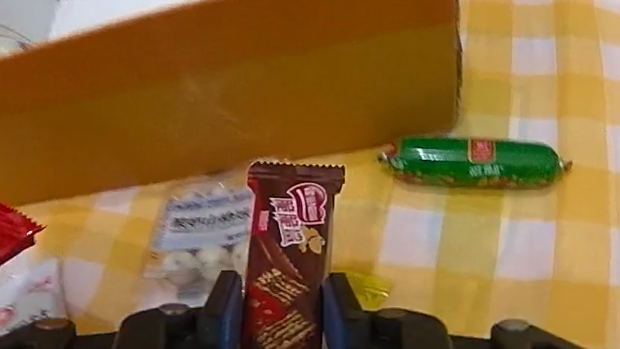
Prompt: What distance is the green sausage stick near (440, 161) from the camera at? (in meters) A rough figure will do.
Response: about 0.26 m

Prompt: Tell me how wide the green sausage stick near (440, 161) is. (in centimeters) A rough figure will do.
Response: about 2 cm

